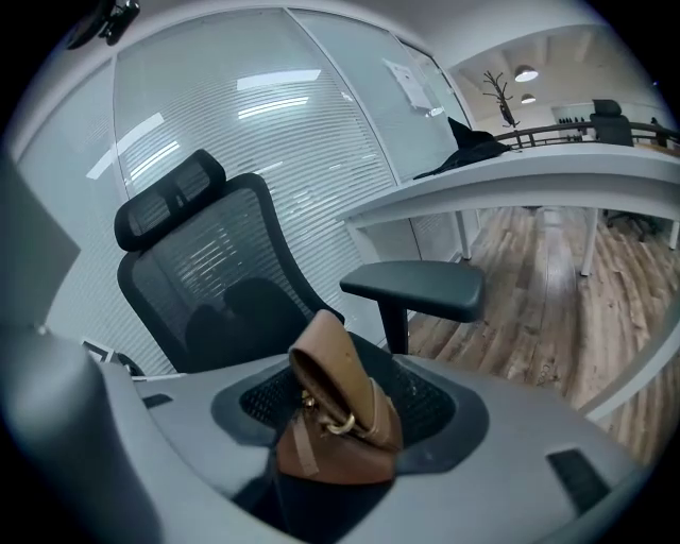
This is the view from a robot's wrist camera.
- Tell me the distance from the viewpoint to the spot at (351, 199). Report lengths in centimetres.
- 67 cm
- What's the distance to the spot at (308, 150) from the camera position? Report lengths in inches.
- 22 in
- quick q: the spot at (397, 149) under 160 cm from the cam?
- yep
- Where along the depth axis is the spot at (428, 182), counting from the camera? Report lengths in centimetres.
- 26 cm
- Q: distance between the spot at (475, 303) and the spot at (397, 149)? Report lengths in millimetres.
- 986 mm
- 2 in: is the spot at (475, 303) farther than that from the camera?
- yep
